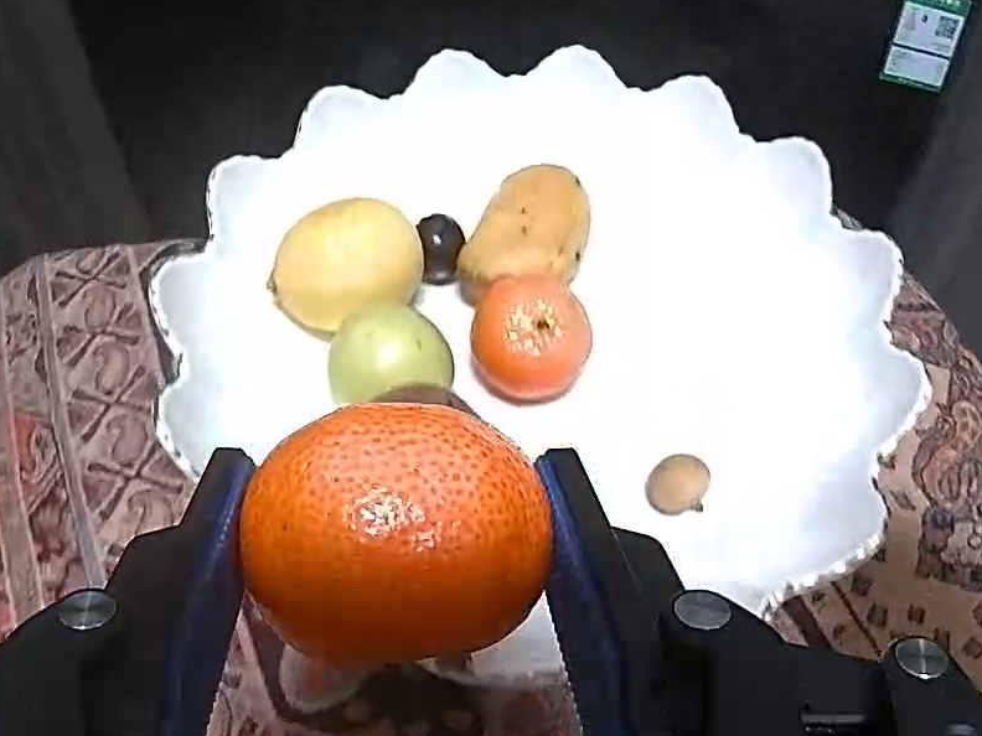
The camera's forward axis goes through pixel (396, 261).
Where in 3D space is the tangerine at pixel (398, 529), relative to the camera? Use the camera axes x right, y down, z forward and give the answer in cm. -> (0.1, 3.2, 9.1)
